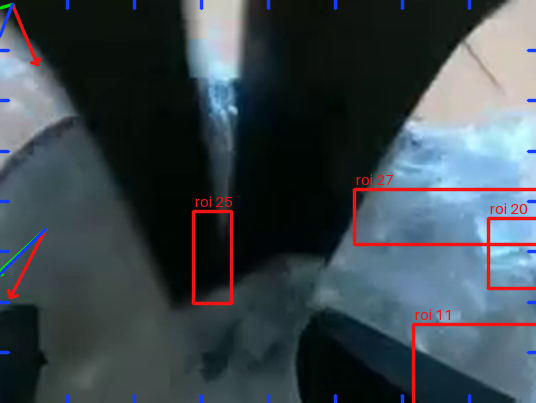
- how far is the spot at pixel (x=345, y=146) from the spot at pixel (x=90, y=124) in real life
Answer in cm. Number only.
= 3.3
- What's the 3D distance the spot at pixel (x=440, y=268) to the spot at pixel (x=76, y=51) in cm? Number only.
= 6.2
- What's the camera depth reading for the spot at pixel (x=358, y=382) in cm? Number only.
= 8.9
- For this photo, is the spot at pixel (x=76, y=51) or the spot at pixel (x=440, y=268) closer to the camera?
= spot at pixel (x=76, y=51)
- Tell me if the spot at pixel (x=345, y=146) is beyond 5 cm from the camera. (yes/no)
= Yes
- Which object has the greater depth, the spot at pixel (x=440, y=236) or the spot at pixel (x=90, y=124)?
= spot at pixel (x=440, y=236)
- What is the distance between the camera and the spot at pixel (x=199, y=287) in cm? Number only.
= 12.1
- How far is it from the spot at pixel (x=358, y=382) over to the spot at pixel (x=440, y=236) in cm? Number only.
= 3.9
